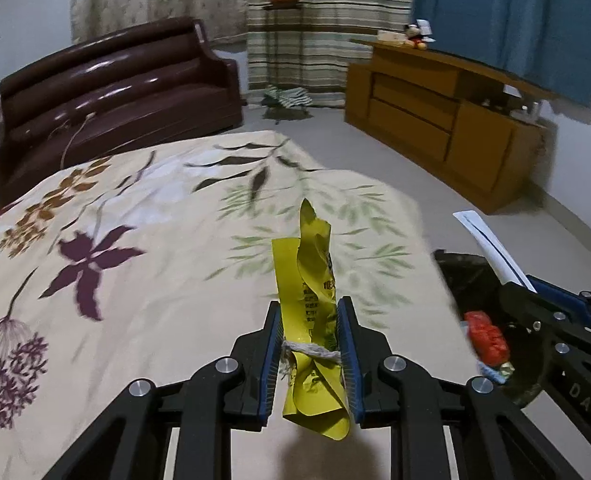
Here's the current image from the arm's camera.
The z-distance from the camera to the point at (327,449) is 0.13 m.
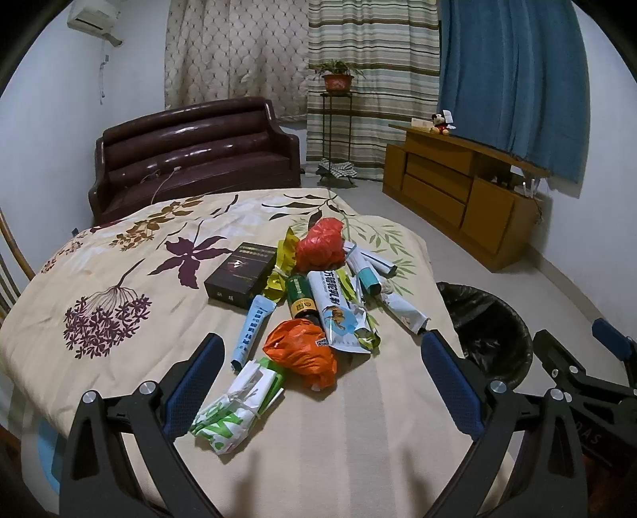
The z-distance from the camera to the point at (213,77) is 1.78 m.
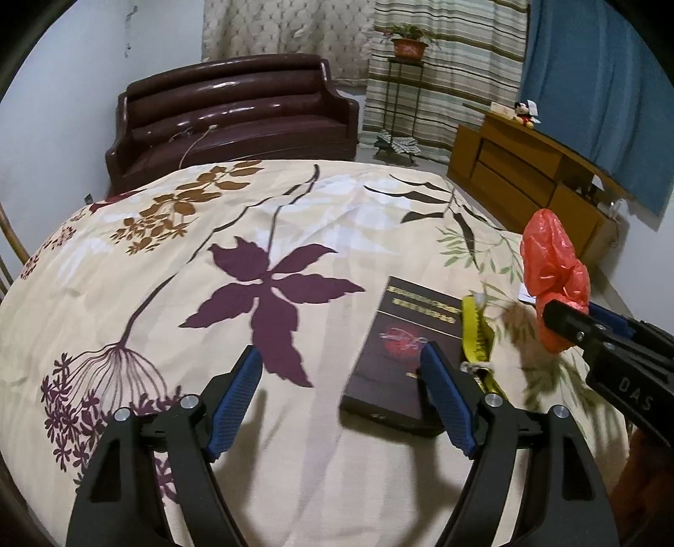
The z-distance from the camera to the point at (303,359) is 0.14 m.
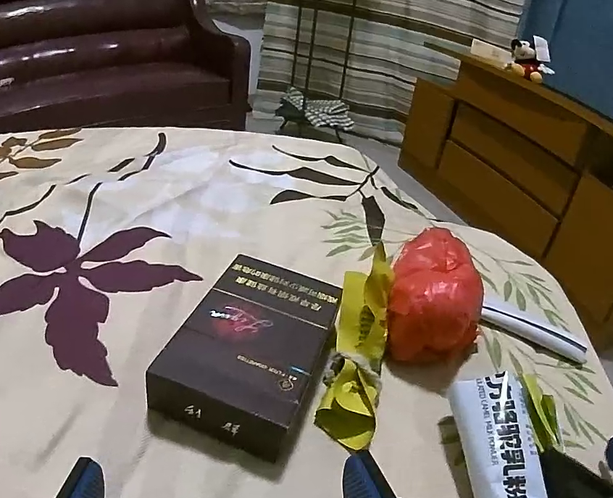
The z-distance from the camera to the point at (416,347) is 0.20 m.
